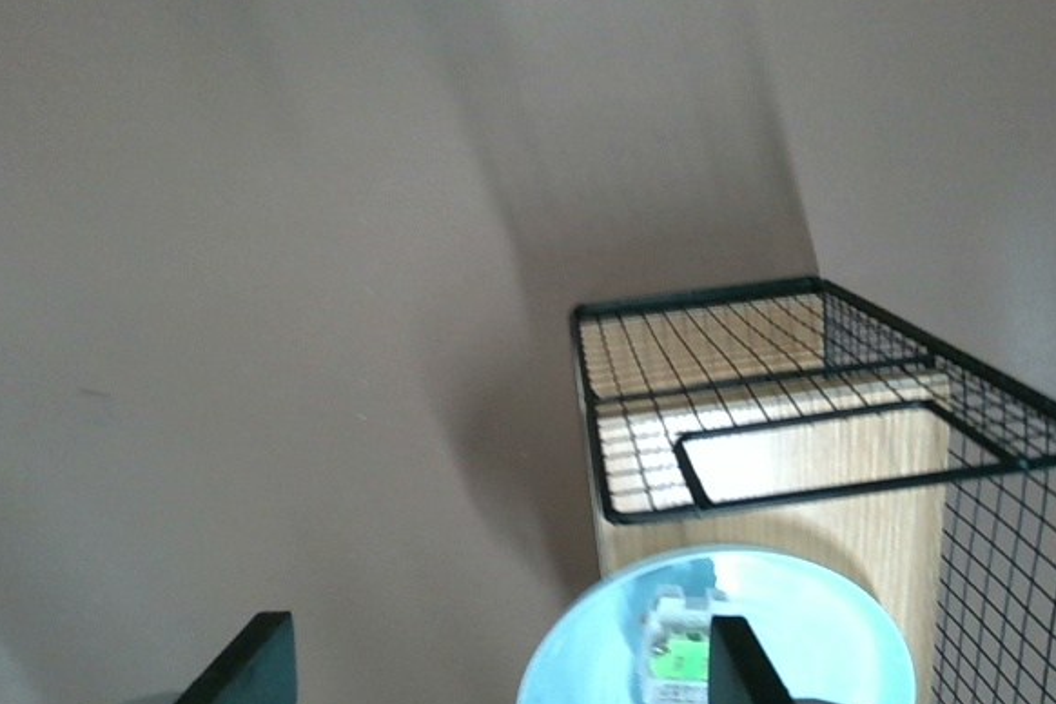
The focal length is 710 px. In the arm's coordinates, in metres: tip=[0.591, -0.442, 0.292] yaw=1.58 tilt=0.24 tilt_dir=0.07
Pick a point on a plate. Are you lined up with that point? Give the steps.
Plate: pixel (837, 648)
Spot straight below the gripper: (520, 335)
Offset right in the image ≈ 0.149 m
Offset up in the image ≈ -0.116 m
Image right, in the arm's axes = (cos(yaw), sin(yaw)) = (cos(1.58), sin(1.58)) = (-0.009, 1.000)
Image up, in the arm's axes = (-sin(yaw), cos(yaw)) = (-1.000, -0.009)
Move = offset right * image right + offset up * image up = 0.149 * (-0.009, 1.000) + (-0.116) * (-1.000, -0.009) = (0.115, 0.150) m
Goal = tip + move = (0.591, -0.442) + (0.115, 0.150) = (0.706, -0.292) m
Length of the move = sqrt(0.115^2 + 0.150^2) = 0.189 m
Lined up (within 0.02 m)? 0.189 >= 0.02, so no
